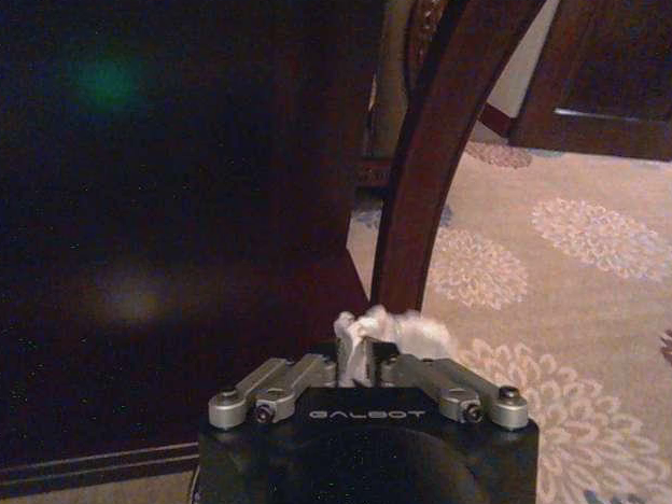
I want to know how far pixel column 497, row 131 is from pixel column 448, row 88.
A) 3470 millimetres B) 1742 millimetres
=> B)
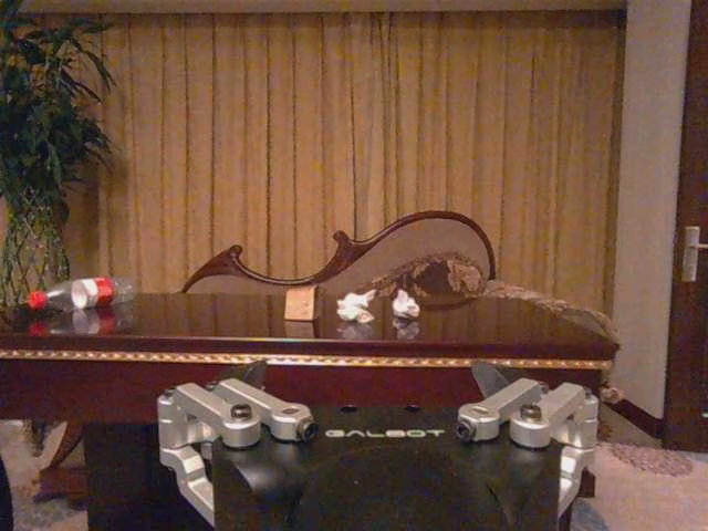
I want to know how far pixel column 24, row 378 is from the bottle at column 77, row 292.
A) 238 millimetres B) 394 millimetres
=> A)
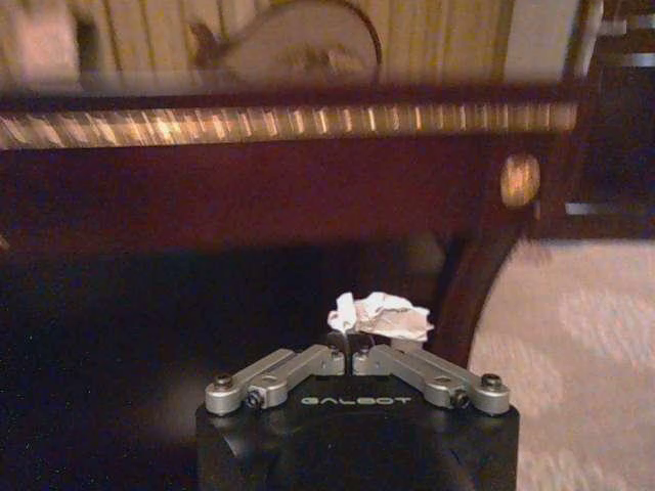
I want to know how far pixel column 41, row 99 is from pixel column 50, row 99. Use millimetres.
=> 8 millimetres.
